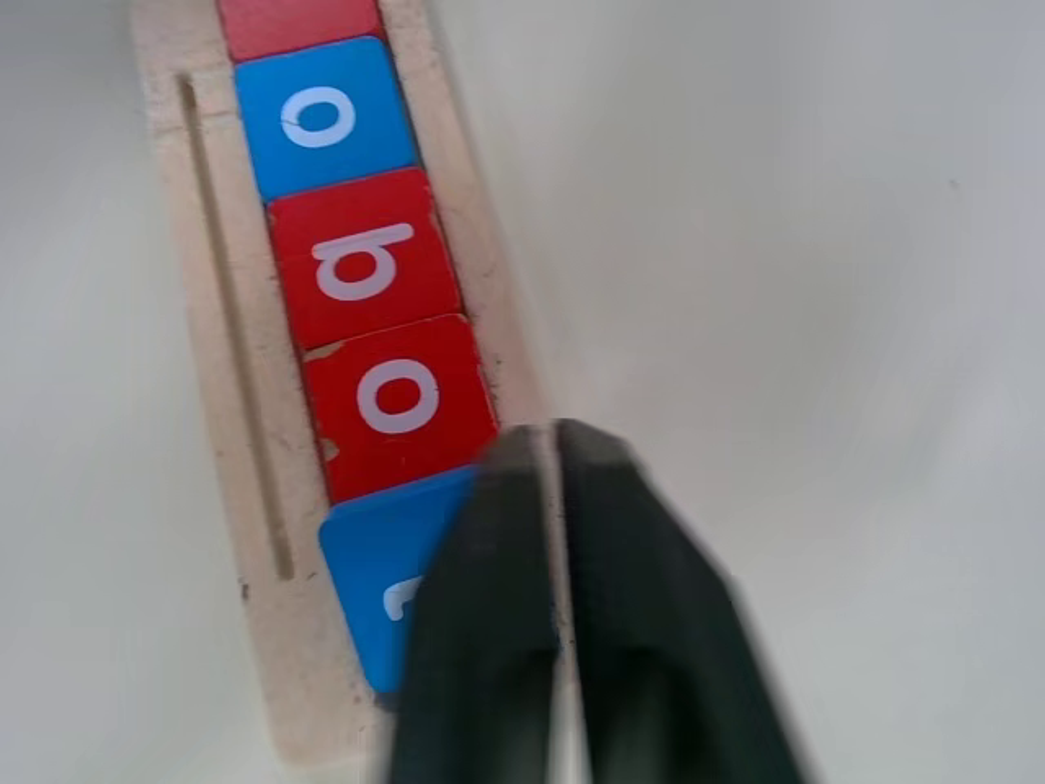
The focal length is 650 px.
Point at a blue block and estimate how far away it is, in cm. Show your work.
Pixel: (320, 106)
Endpoints: (246, 134), (400, 96)
Size in the image = √((400 - 246)² + (134 - 96)²) = 159 px
Physical size ≈ 2.9 cm
Depth = focal length × physical size / size in the image = 650 × 2.9 / 159 = 11.9 cm
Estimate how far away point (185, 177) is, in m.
0.12
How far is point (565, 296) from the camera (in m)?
0.13
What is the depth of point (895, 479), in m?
0.12
